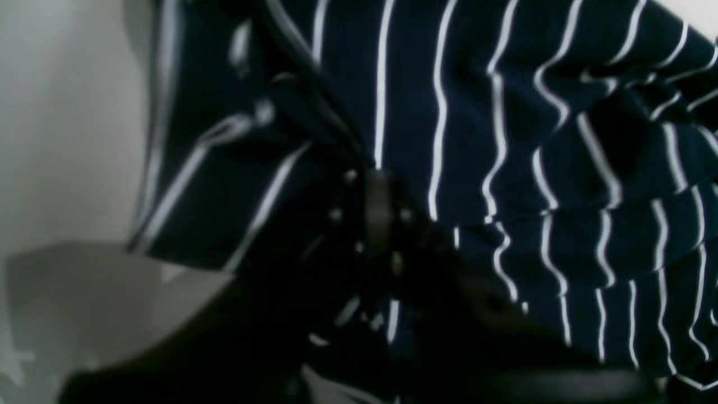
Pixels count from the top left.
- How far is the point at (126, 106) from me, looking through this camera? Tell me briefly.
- Close to 0.119 metres.
